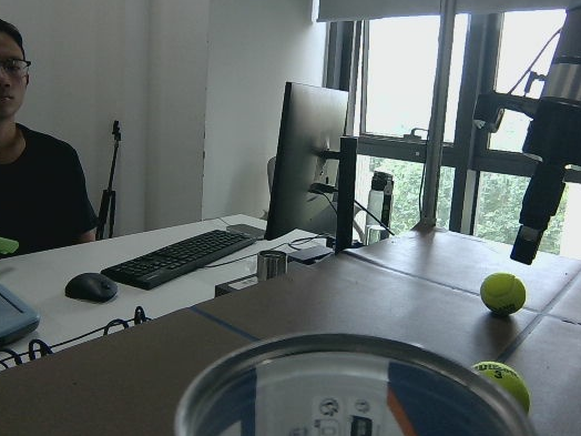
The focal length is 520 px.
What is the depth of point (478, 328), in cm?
75.8
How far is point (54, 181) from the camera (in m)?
1.39
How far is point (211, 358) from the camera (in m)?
0.62
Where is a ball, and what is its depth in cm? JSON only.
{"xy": [503, 293], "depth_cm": 79.9}
